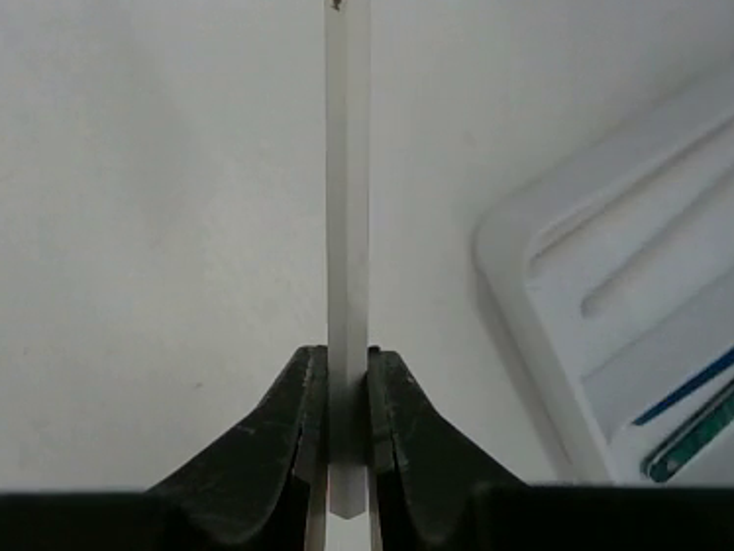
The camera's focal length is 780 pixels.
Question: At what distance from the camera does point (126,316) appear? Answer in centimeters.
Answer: 27.8 cm

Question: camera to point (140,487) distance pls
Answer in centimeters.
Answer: 29.6 cm

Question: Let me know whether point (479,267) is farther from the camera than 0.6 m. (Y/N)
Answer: N

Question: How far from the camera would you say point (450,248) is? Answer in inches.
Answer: 12.3 in

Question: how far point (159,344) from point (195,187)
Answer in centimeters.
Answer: 6.0 cm

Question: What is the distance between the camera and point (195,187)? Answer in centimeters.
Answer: 27.3 cm

